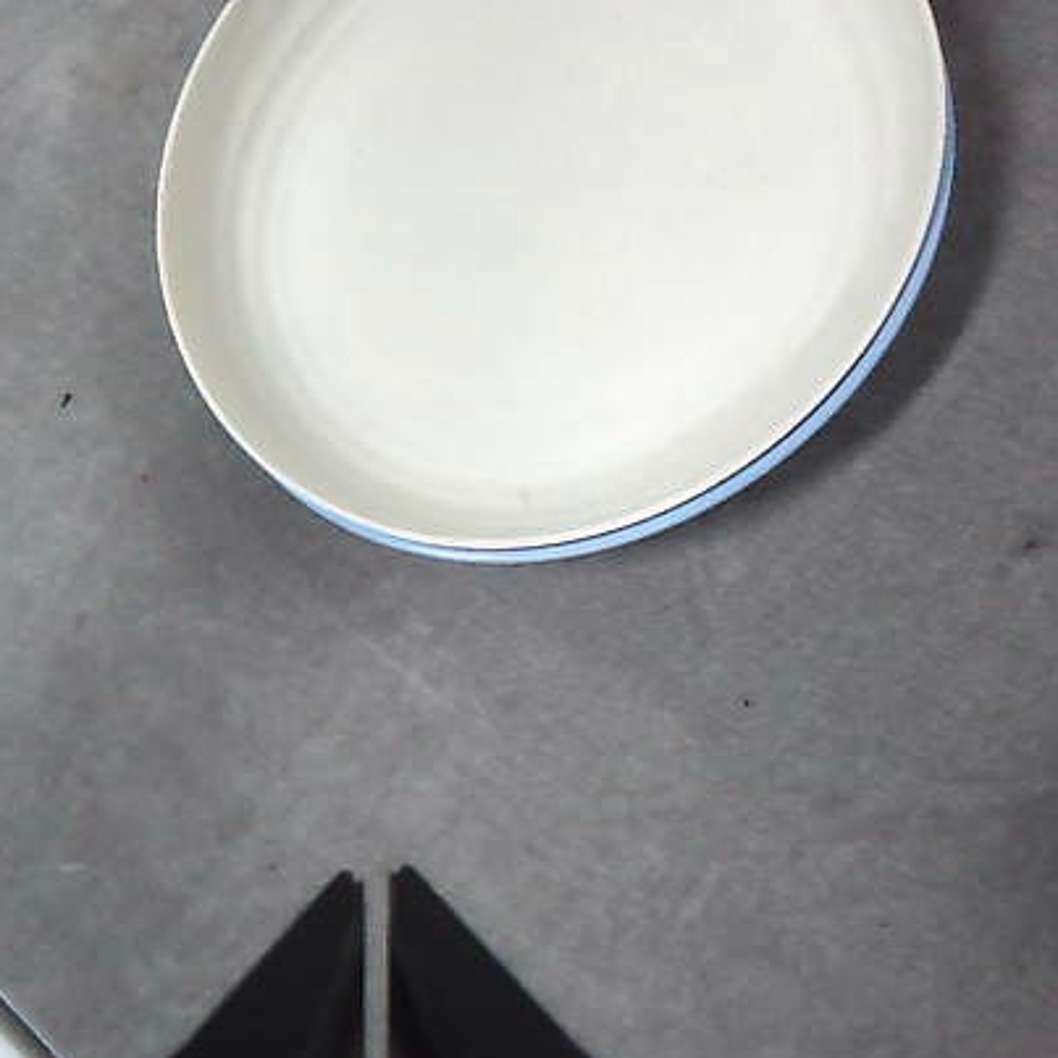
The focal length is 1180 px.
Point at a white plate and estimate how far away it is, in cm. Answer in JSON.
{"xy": [526, 274], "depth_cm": 32.9}
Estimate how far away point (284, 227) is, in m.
0.36
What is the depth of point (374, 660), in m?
0.33
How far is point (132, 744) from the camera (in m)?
0.35
